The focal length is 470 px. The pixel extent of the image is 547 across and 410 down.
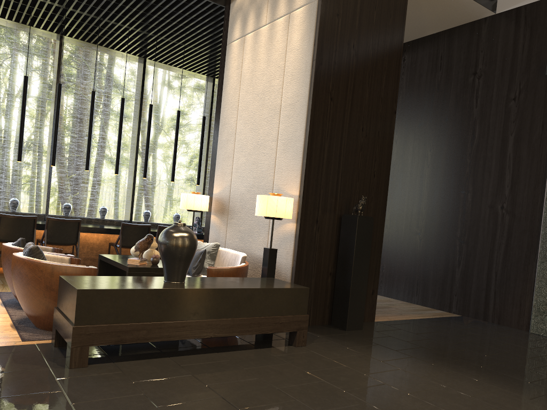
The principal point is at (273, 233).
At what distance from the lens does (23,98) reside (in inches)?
274

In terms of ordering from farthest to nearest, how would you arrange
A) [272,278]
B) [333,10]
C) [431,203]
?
[431,203], [333,10], [272,278]

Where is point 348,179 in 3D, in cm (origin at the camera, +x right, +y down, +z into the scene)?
(82, -59, 516)

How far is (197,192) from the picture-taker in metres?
6.26

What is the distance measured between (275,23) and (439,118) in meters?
3.05

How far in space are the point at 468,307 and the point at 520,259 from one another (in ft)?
3.22

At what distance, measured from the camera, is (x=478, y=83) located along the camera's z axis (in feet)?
21.7

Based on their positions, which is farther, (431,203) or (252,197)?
(431,203)

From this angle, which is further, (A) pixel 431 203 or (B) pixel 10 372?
(A) pixel 431 203

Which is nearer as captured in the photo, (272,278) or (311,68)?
(272,278)

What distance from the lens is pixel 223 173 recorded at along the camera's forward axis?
626 cm

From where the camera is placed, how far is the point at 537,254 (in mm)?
5830

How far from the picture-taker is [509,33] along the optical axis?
6294mm

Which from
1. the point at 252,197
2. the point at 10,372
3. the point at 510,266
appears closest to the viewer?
the point at 10,372

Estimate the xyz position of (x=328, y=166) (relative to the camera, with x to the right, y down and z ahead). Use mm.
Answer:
(577, -703, 4980)

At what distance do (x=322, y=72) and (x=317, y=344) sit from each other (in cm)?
271

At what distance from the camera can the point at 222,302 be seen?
3668 mm

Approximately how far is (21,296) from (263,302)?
1.96 meters

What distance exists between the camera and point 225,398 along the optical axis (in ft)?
9.19

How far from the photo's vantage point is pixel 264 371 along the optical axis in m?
3.36

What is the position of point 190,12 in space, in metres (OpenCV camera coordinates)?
(-1.18, -3.16, 6.77)

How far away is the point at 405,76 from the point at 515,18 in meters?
1.82

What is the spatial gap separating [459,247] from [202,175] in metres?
5.55
